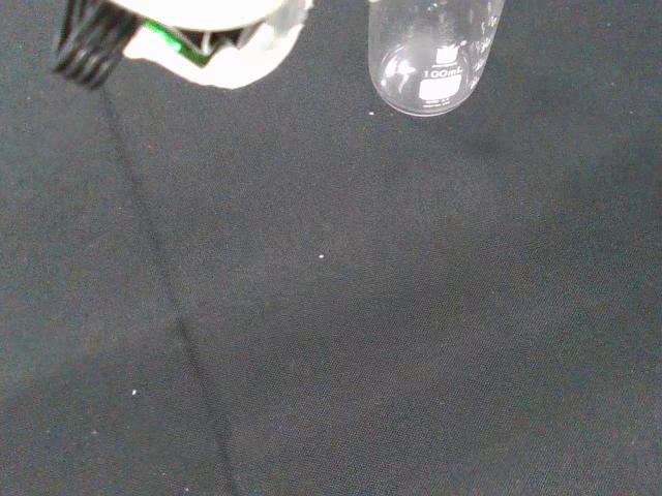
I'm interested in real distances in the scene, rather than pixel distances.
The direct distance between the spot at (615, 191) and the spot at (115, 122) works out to 216 millimeters.
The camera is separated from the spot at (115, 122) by 280 millimeters.
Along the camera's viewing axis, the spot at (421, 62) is 244 millimeters out.
